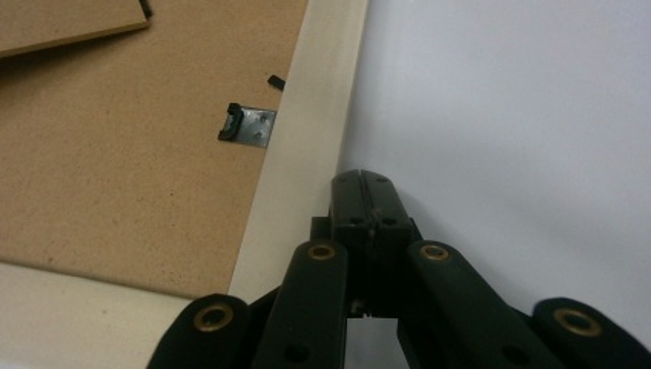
(1) What's the camera's distance to the small metal clip located at (247, 125)?
[1] 440 mm [2] 154 mm [3] 745 mm [4] 260 mm
Solution: 2
(2) What's the camera's distance to pixel (283, 214)?
[1] 71 mm [2] 121 mm
Solution: 2
(3) What's the camera's distance to pixel (142, 262)?
[1] 122 mm [2] 30 mm [3] 61 mm
Solution: 1
(4) What's the camera's distance to pixel (550, 179)?
[1] 144 mm [2] 61 mm [3] 94 mm [4] 220 mm
Solution: 1
(5) What's the camera's distance to pixel (539, 199)?
[1] 278 mm [2] 391 mm [3] 198 mm [4] 141 mm
Solution: 4
